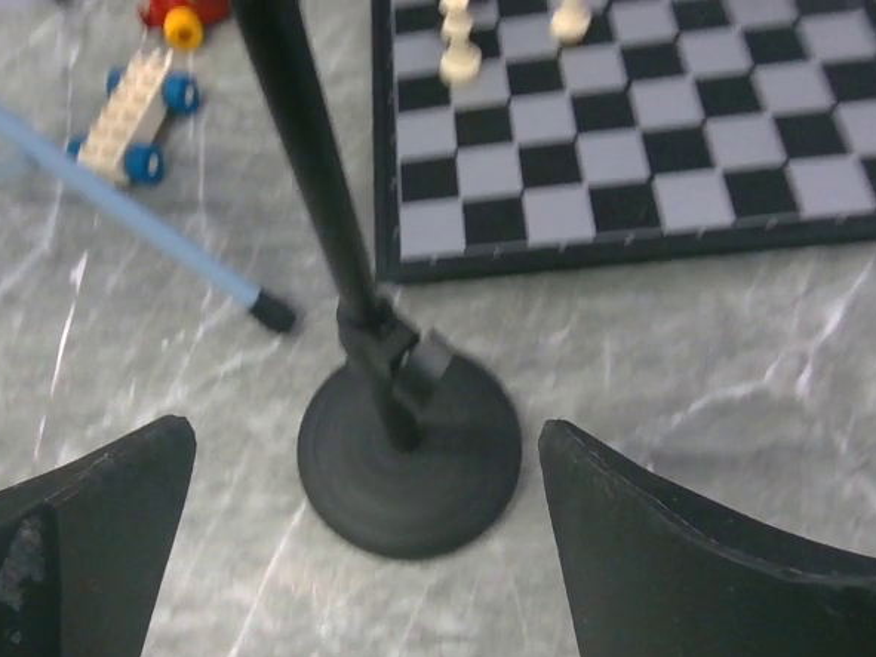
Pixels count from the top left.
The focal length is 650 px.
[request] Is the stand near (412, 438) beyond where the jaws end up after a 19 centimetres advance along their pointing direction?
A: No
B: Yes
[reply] A
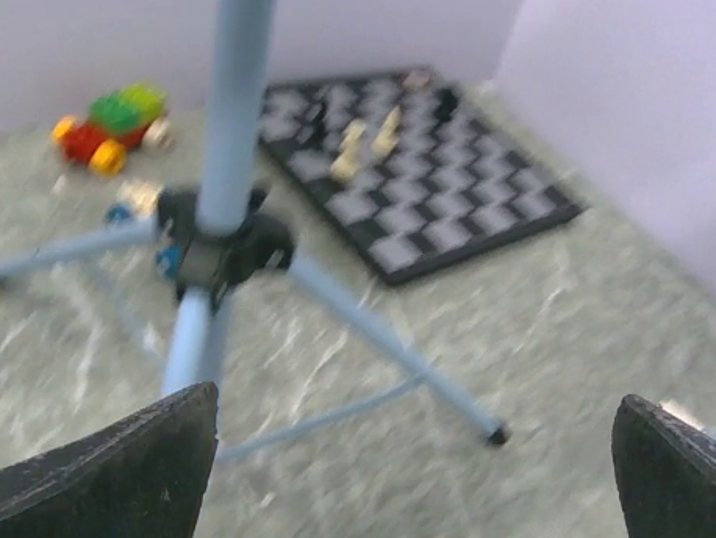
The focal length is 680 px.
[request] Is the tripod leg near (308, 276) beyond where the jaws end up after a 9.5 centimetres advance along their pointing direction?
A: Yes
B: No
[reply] A
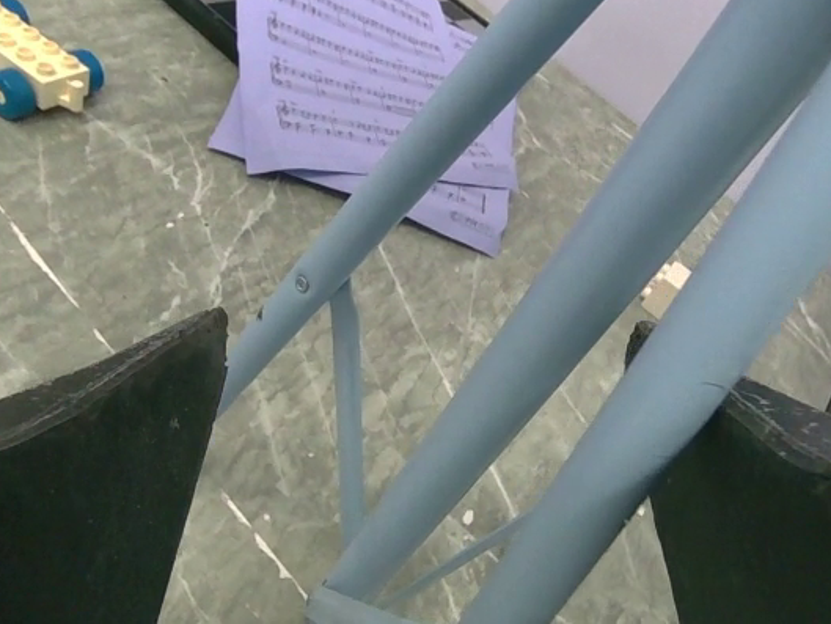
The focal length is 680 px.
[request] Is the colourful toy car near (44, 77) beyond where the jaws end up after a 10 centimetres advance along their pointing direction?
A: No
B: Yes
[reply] B
